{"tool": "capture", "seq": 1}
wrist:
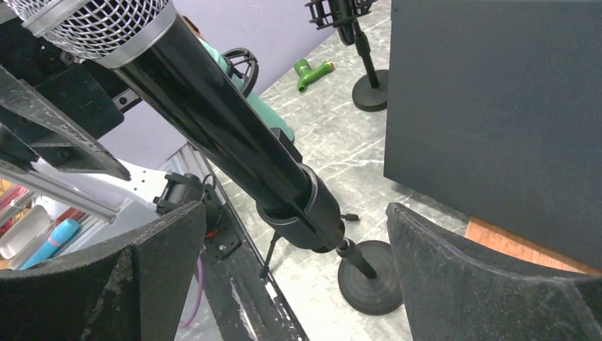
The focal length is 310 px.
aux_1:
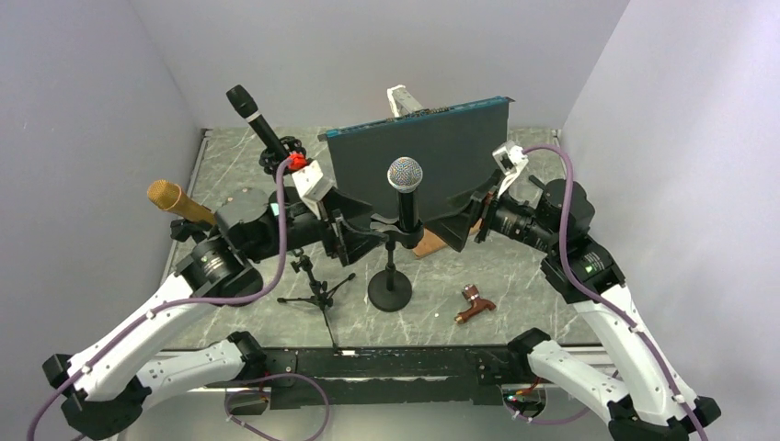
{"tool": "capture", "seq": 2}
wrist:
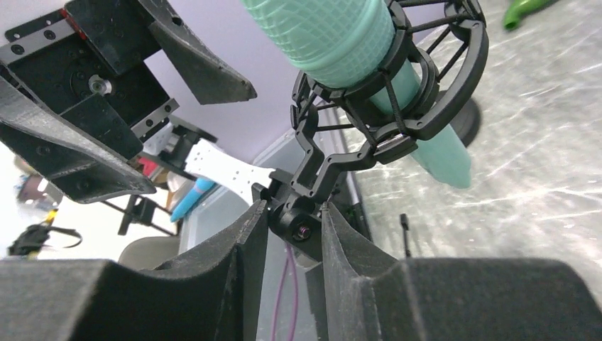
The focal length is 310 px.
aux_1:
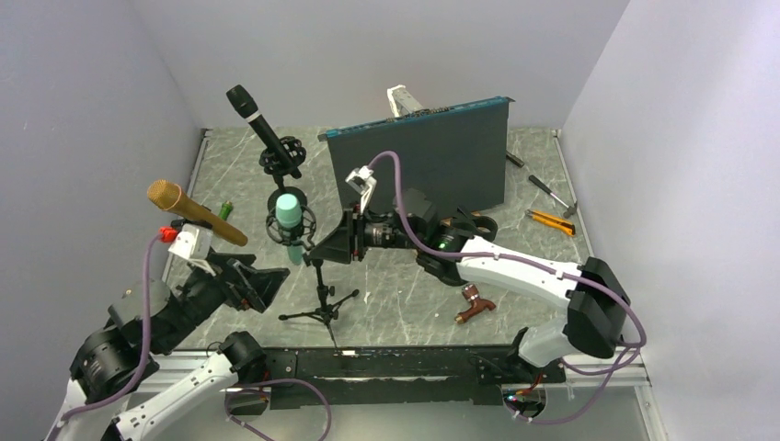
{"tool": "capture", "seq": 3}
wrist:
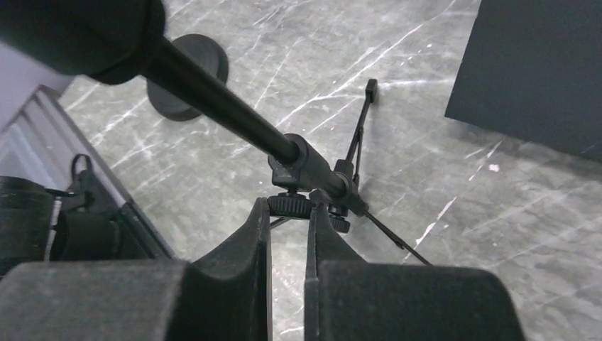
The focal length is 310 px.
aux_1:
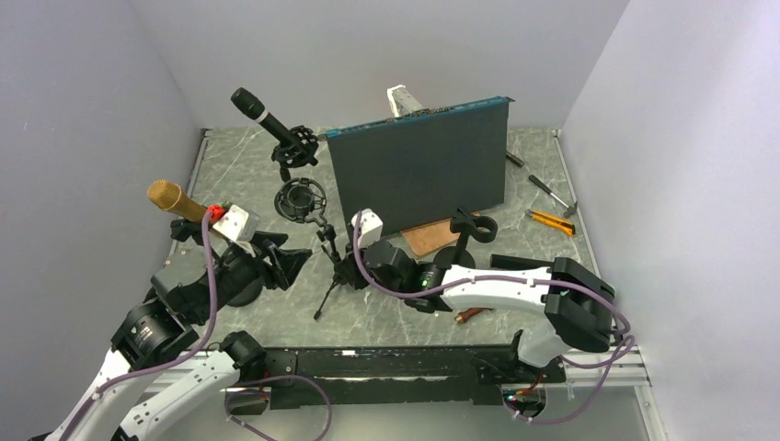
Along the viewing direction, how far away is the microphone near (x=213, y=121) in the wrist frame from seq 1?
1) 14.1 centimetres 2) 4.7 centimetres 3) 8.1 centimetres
1
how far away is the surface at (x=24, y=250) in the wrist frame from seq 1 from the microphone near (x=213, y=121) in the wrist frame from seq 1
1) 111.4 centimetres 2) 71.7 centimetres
1
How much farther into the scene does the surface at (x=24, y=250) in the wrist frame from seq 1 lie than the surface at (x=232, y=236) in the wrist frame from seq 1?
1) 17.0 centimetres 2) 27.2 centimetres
2
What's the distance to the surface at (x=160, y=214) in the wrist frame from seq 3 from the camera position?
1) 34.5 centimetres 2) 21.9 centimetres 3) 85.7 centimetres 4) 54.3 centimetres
1
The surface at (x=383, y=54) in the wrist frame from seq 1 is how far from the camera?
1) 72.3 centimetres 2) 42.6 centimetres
1
